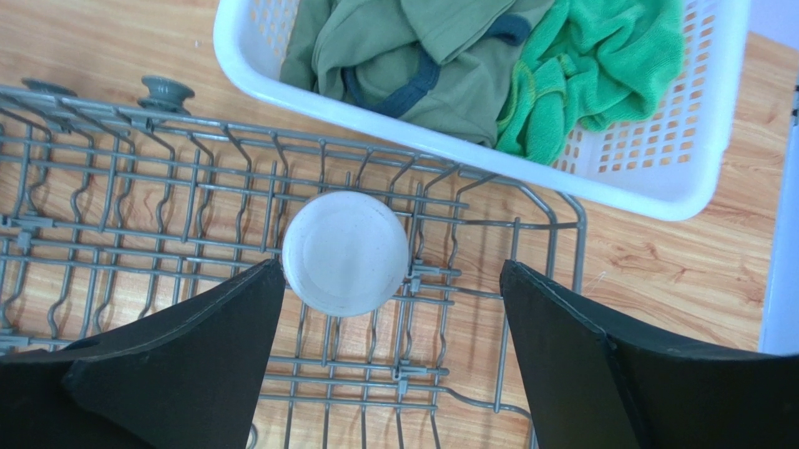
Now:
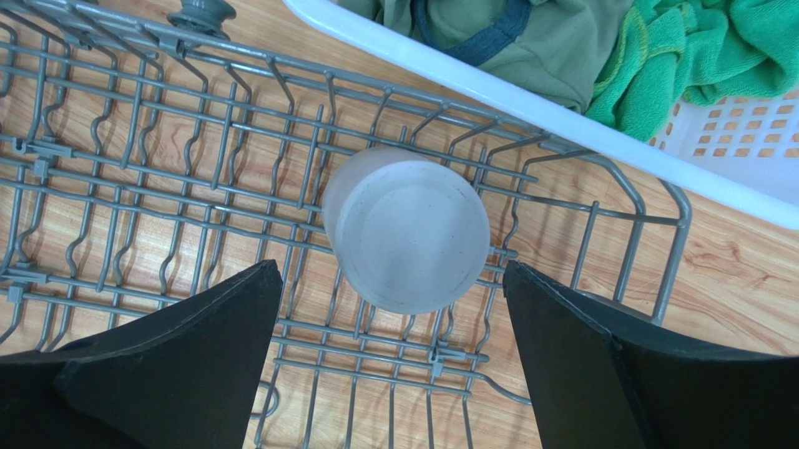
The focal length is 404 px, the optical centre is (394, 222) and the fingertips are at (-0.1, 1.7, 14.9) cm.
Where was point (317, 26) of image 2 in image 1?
[259, 97]
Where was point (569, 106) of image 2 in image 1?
[478, 141]
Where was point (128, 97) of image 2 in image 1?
[104, 170]
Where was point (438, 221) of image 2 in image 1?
[365, 236]
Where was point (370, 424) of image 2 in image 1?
out of view
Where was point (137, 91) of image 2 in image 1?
[111, 165]
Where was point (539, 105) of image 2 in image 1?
[446, 141]
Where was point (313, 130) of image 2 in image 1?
[269, 183]
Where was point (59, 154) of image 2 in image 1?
[41, 226]
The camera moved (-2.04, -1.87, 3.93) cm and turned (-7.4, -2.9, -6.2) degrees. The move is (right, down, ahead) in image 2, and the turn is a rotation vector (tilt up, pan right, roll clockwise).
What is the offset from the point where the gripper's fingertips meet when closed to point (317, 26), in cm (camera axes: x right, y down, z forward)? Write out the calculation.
In image 1: (259, 97)
Lens distortion: small
Without the rotation = (259, 97) rotated by (7.4, 2.9, 6.2) degrees = (293, 26)
Shift in x = 293 - 317 = -24 px
Pixels from centre = 293 - 394 = -101 px
Depth = (focal length * move right - pixels from centre * move ahead) / shift = (404 * (-2.04) - (-101) * 3.93) / (-24) = (-824.16 - (-396.93)) / (-24) = -427.23 / (-24) = 17.8 cm
Right of the camera = (x - centre x) * depth / focal length = (317 - 394) * 17.8 / 404 = -3.4 cm
Down from the camera = (y - centre y) * depth / focal length = (26 - 222) * 17.8 / 404 = -8.6 cm
Offset = (right, down, depth) - fingertips = (-3.4, -8.6, 17.8) - (-0.1, 1.7, 14.9) = (-3.3, -10.3, 2.9) cm
Would closing now pinch that exact spot? no
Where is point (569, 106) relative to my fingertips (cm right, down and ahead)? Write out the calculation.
In image 1: (478, 141)
Lens distortion: small
Without the rotation = (478, 141) rotated by (7.4, 2.9, 6.2) degrees = (514, 95)
Shift in x = 514 - 569 = -55 px
Pixels from centre = 514 - 394 = 120 px
Depth = (focal length * move right - pixels from centre * move ahead) / shift = (404 * (-2.04) - 120 * 3.93) / (-55) = (-824.16 - 471.6) / (-55) = -1295.76 / (-55) = 23.6 cm
Right of the camera = (x - centre x) * depth / focal length = (569 - 394) * 23.6 / 404 = 10.2 cm
Down from the camera = (y - centre y) * depth / focal length = (106 - 222) * 23.6 / 404 = -6.8 cm
Offset = (right, down, depth) - fingertips = (10.2, -6.8, 23.6) - (-0.1, 1.7, 14.9) = (10.3, -8.5, 8.7) cm
Would closing now pinch that exact spot? no
